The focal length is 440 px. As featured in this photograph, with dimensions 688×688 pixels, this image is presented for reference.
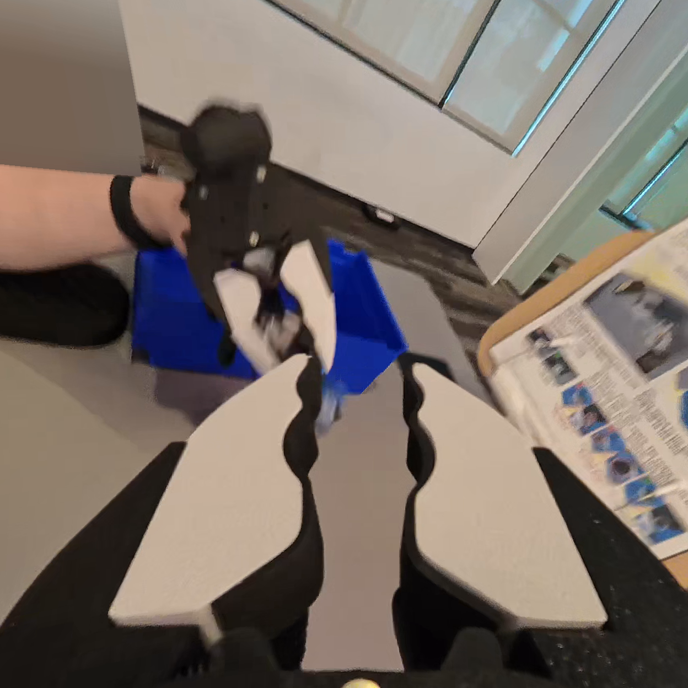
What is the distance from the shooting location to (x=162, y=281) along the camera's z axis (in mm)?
579

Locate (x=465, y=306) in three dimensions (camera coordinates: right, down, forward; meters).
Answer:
(0.839, -0.216, 3.010)

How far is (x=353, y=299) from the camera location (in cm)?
67.2

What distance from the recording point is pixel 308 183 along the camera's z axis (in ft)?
10.437

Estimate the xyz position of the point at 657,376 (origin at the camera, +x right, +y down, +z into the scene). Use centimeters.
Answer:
(30.6, 3.6, 41.3)

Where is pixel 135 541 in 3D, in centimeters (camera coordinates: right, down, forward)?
(-3.3, 3.2, 6.9)

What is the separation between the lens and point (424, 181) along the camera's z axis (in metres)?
3.357

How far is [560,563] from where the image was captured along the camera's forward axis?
64mm

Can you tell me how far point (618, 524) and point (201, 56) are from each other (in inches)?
120.40

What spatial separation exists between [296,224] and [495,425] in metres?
0.262

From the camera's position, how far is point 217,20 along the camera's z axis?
254.0 centimetres

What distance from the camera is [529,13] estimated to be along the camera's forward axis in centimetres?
289.0

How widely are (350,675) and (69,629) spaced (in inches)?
1.51

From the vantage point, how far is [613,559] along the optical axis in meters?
0.064

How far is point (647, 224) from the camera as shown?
165.63 inches
